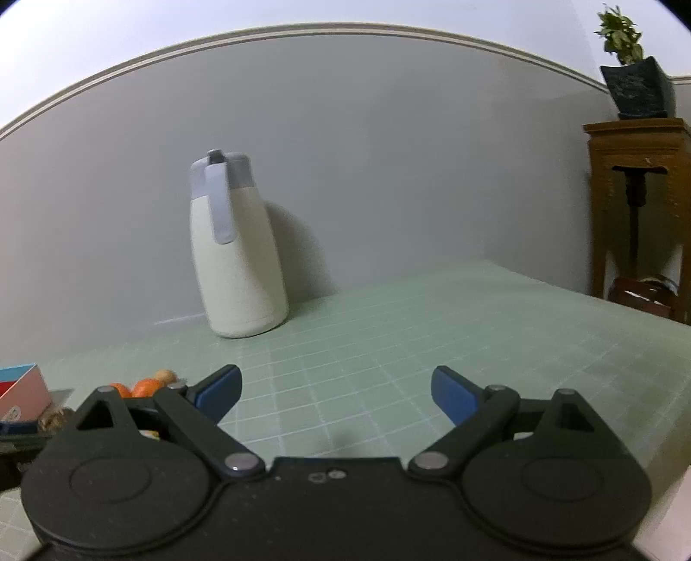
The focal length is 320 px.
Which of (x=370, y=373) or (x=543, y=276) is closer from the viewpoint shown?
(x=370, y=373)

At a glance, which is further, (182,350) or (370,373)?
(182,350)

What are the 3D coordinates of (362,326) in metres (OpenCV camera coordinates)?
(0.035, 0.045, 0.440)

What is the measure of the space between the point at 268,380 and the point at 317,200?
1.179 ft

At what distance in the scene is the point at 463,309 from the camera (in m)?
0.43

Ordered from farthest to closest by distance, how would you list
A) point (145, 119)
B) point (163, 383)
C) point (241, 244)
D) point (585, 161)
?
point (585, 161), point (145, 119), point (241, 244), point (163, 383)

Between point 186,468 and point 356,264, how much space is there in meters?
0.57

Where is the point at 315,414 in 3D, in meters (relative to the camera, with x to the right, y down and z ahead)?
(-0.019, 0.106, 0.267)

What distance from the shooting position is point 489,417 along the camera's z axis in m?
0.07

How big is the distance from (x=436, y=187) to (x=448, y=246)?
12.8 cm

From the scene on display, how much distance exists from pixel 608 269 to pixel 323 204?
825 millimetres

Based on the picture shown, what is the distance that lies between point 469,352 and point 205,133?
0.55 meters

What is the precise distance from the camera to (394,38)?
0.53m

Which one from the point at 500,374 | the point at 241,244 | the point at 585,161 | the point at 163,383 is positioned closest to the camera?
the point at 500,374

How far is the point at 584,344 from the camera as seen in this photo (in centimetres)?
26.9

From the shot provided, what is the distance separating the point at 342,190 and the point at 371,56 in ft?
1.01

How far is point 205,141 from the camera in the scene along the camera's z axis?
0.51 meters

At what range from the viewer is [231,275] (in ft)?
1.43

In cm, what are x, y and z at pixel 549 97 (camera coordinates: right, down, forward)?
(59.9, -55.5, 63.5)

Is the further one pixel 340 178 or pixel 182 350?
pixel 340 178

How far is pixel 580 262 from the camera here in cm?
76.5

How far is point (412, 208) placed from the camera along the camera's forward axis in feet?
2.02

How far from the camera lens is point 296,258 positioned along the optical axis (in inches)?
23.20
